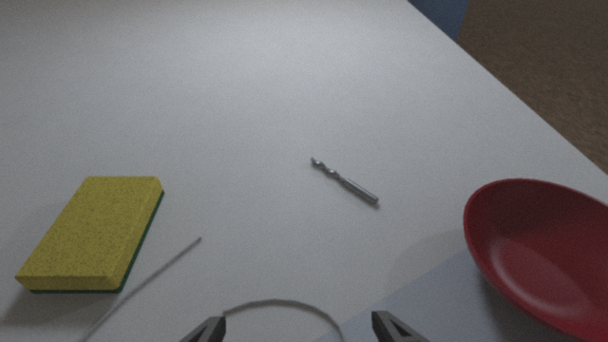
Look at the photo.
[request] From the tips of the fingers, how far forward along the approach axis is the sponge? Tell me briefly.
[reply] 0.139 m more.
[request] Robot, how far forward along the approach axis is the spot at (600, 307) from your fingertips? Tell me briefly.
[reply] 0.105 m.
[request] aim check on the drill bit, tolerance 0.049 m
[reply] no
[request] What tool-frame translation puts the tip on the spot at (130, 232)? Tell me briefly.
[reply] I'd say 0.144 m left, 0.011 m up and 0.144 m forward.
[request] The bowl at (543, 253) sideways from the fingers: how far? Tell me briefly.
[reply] Looks like 0.218 m right.
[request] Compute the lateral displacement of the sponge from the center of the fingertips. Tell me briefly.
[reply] Roughly 0.171 m left for the sponge.
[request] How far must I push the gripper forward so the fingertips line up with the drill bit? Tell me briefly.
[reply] 0.207 m more.
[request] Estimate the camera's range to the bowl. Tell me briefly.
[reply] Estimated at 0.284 m.
